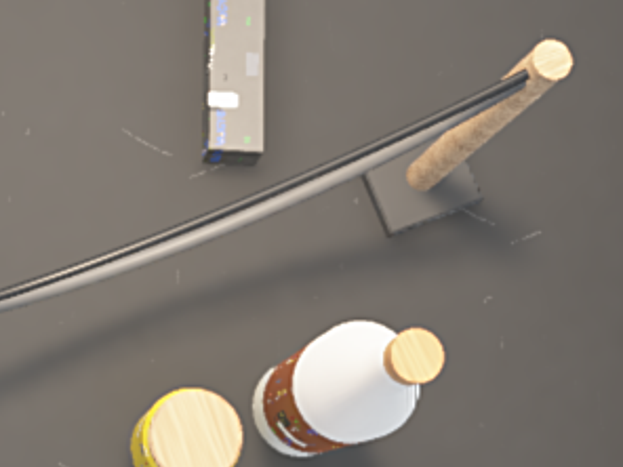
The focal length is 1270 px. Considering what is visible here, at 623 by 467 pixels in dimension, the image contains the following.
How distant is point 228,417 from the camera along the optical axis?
2.828ft

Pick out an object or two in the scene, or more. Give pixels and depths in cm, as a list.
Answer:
- jar [186,440]: 85.2 cm
- box [234,47]: 101.3 cm
- bottle [344,388]: 78.4 cm

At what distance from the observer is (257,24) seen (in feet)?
3.354

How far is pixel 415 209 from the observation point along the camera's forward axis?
1.043m

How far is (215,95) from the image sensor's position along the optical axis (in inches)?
39.40

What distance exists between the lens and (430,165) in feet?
3.267

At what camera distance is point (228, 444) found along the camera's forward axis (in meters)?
0.858

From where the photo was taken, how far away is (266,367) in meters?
1.001

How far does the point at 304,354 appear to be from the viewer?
0.845 metres
